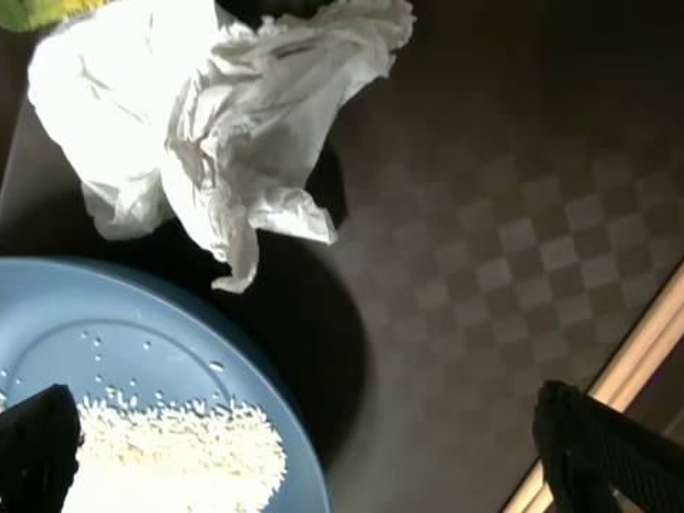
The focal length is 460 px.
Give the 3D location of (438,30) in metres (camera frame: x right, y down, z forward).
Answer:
(0.033, -0.080, 0.166)

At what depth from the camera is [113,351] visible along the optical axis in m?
0.200

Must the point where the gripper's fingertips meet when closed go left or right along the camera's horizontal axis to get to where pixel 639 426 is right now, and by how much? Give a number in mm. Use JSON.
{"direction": "right", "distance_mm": 54}

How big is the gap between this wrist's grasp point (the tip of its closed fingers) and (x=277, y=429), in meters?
0.122

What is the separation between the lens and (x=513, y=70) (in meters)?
0.170

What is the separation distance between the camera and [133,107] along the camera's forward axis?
5.82 inches

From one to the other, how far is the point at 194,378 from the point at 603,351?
17.4cm

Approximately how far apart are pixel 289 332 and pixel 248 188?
0.230ft

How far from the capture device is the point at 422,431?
0.210m

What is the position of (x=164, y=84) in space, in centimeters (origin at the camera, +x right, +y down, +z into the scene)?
(-5.8, -5.6, 14.4)

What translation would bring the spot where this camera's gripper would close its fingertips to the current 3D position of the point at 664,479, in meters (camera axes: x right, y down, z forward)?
(0.051, -0.006, -0.031)

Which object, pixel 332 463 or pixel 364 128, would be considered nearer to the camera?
pixel 364 128

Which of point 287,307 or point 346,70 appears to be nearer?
point 346,70

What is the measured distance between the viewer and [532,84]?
0.561ft

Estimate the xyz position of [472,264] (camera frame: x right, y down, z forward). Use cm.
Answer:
(5.1, 0.3, 18.9)

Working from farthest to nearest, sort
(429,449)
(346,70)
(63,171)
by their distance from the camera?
(429,449) → (63,171) → (346,70)

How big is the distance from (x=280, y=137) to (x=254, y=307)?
2.92 inches

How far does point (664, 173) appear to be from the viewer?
0.180m

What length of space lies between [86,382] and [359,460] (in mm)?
132

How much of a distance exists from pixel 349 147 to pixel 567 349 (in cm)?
12.2

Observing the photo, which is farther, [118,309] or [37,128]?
[118,309]

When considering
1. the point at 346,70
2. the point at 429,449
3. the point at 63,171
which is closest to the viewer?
the point at 346,70

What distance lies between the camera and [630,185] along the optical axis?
18.1 centimetres

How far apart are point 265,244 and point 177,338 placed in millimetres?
59

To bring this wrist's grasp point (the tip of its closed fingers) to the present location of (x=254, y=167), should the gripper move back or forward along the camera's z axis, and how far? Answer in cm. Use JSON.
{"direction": "forward", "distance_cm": 6.3}

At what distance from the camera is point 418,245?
0.187 metres

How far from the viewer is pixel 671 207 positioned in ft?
0.601
